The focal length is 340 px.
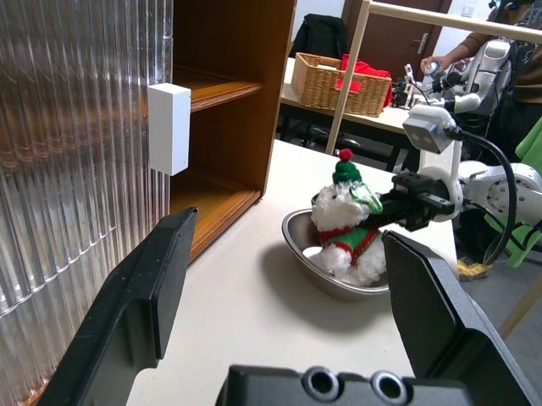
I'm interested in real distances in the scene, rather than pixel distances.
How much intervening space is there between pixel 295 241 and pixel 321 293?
67 mm

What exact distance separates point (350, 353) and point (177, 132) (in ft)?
0.755

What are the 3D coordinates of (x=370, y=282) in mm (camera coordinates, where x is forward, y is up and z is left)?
(342, -80, -103)

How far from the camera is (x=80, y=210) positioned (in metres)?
0.179

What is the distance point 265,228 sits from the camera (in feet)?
1.406

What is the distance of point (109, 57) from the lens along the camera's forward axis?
0.540 ft

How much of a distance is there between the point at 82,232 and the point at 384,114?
109.7 centimetres

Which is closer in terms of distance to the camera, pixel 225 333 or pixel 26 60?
pixel 26 60

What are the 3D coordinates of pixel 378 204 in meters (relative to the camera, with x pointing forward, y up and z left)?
(0.320, 0.000, -0.103)

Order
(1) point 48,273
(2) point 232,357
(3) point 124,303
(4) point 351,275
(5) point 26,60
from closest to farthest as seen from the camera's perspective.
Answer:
1. (3) point 124,303
2. (5) point 26,60
3. (1) point 48,273
4. (2) point 232,357
5. (4) point 351,275

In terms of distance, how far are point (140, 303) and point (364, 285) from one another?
30.5 cm

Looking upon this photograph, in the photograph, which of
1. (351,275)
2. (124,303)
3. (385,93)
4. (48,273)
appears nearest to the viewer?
(124,303)

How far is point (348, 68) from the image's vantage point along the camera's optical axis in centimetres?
86.4

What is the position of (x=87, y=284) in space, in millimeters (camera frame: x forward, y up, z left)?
(205, -50, 113)

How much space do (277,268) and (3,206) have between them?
0.869ft

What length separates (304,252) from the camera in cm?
38.8

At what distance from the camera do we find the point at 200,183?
0.472 meters

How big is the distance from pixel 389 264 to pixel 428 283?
25 mm

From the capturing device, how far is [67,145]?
160mm

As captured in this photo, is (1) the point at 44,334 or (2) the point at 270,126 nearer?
(1) the point at 44,334

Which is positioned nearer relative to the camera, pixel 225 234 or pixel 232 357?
pixel 232 357

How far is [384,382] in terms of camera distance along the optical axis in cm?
6.1

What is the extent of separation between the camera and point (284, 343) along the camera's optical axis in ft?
0.942
